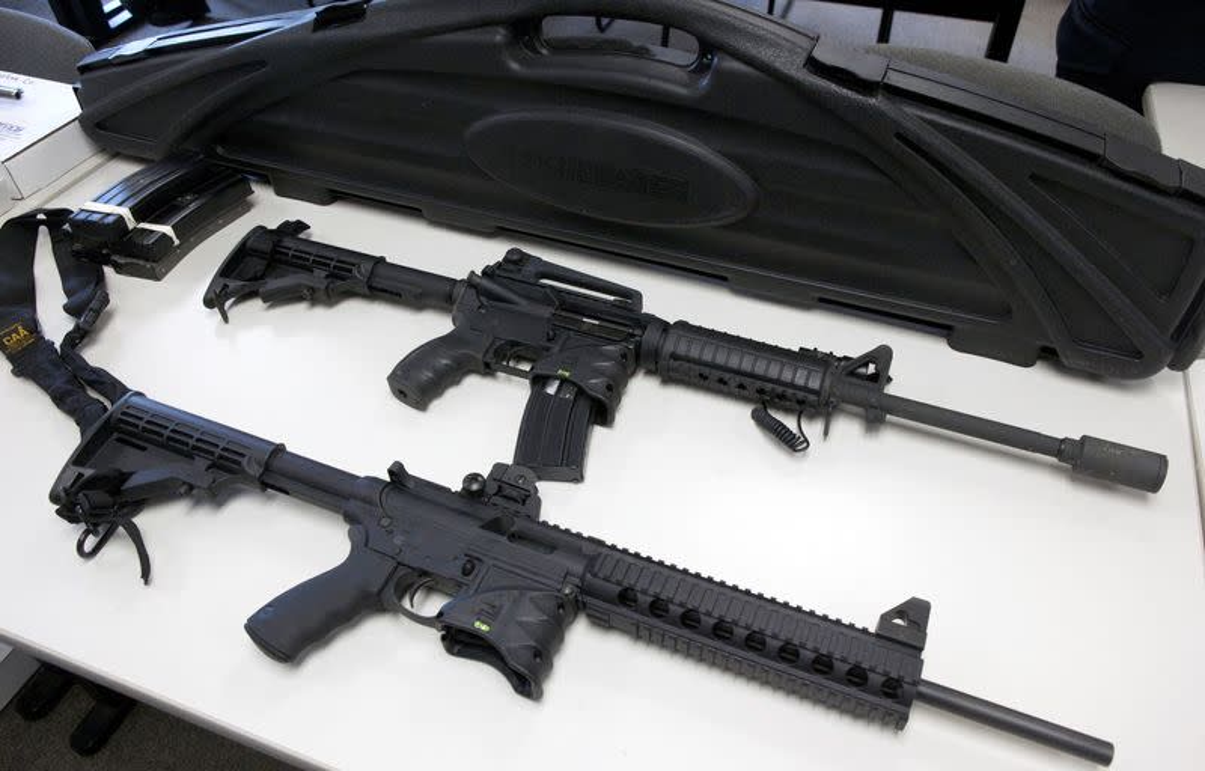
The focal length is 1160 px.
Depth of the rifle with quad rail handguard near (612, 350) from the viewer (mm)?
1030 mm
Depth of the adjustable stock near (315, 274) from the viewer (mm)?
1125 mm
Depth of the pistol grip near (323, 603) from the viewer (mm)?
873 mm
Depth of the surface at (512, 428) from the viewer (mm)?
1021 mm
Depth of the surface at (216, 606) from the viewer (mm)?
905 mm
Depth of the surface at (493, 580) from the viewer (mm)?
875 mm
